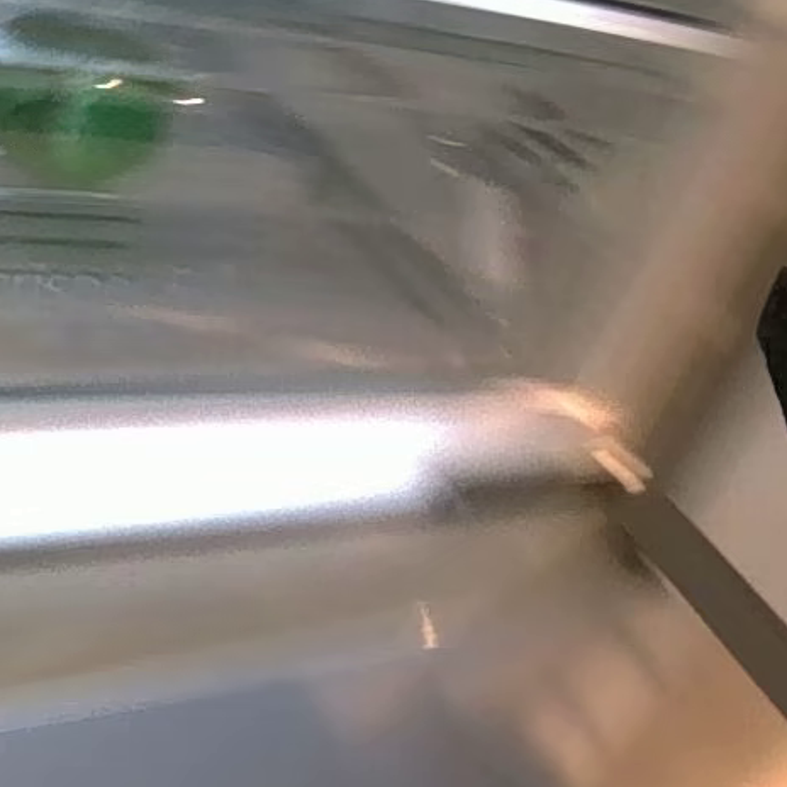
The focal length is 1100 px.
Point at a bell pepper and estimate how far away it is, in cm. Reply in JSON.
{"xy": [68, 121], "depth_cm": 33.6}
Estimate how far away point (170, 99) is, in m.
0.348
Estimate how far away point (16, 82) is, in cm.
32.2
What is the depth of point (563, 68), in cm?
40.9
